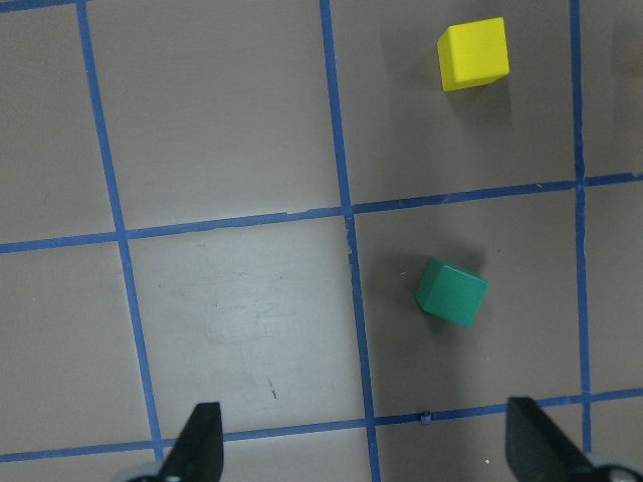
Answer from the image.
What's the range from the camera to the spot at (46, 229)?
49.2 centimetres
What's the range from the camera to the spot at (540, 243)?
49.4 centimetres
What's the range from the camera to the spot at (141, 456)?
52.8 centimetres
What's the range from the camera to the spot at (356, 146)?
48.0 centimetres
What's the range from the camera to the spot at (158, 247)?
49.5 centimetres
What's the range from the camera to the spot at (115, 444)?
52.7 centimetres
